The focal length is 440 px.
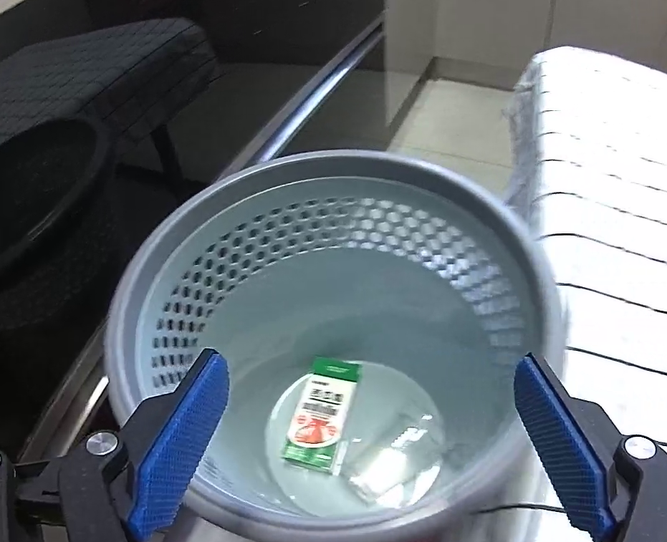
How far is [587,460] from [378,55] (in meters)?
0.85

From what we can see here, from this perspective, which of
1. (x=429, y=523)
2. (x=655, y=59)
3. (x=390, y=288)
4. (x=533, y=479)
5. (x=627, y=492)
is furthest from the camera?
(x=655, y=59)

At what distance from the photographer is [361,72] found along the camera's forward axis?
727 mm

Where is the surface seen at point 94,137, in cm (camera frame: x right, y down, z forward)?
(-17.8, -9.4, 27.8)

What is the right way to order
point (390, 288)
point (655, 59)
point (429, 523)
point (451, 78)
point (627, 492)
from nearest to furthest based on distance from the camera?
point (627, 492) → point (429, 523) → point (390, 288) → point (655, 59) → point (451, 78)

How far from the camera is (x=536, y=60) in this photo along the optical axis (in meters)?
0.51

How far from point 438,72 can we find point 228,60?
3.599 ft

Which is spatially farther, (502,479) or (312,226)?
(312,226)

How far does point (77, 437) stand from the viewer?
0.30 meters

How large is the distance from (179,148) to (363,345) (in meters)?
0.26

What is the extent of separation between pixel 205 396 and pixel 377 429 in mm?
334

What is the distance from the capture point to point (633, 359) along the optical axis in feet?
0.70

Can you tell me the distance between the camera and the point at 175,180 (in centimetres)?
37.8

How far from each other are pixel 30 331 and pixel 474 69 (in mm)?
1359

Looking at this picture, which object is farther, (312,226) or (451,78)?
(451,78)

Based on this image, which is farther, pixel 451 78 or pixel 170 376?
pixel 451 78

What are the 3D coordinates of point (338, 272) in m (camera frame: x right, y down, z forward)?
(0.004, 0.001, 0.385)

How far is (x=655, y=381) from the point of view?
20.1 cm

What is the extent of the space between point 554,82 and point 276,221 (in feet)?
1.20

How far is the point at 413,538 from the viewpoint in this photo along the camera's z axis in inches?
6.18

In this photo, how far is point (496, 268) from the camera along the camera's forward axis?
0.921 feet

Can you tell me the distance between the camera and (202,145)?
0.40 metres

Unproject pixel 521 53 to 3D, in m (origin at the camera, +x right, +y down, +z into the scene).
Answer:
(0.563, -0.656, 1.119)
